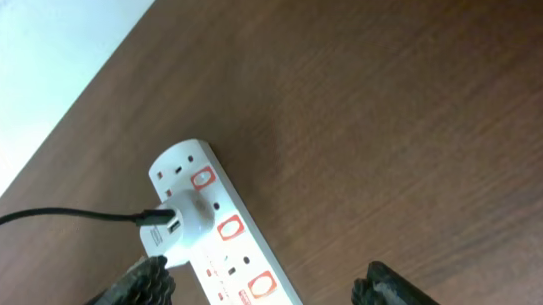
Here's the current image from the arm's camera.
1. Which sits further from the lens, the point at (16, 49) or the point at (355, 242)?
point at (16, 49)
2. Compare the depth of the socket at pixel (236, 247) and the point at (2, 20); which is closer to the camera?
socket at pixel (236, 247)
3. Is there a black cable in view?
Yes, a black cable is in view.
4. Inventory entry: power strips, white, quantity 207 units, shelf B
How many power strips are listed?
The entry lists 207 units.
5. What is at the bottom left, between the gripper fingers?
a white power strip
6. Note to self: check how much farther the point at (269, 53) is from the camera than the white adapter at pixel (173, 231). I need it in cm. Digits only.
5.7
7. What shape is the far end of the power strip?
The far end of the power strip is rounded.
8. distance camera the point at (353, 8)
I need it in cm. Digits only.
28.8
